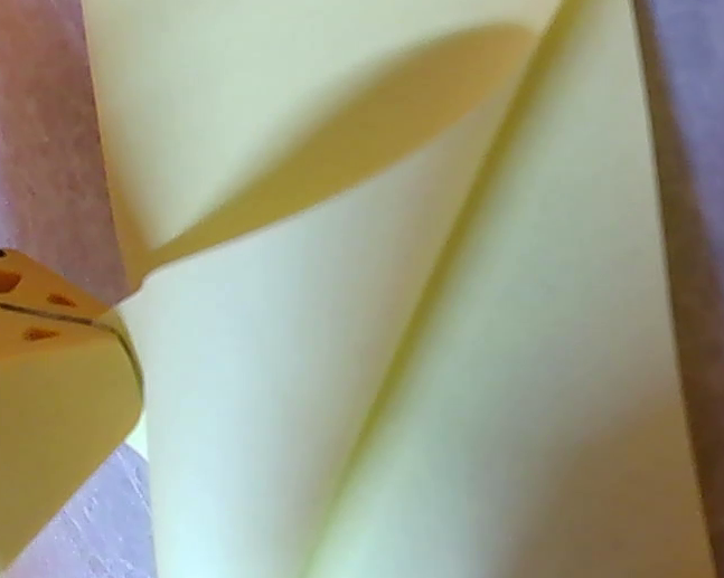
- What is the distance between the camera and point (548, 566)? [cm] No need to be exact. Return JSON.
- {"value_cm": 8}
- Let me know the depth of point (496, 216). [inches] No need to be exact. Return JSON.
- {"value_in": 3}
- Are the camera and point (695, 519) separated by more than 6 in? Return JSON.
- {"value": false}
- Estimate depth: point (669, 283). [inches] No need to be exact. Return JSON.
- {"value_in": 2}
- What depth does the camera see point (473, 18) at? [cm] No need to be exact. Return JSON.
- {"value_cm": 7}
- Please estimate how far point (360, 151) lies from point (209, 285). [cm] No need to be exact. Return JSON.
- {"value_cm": 3}
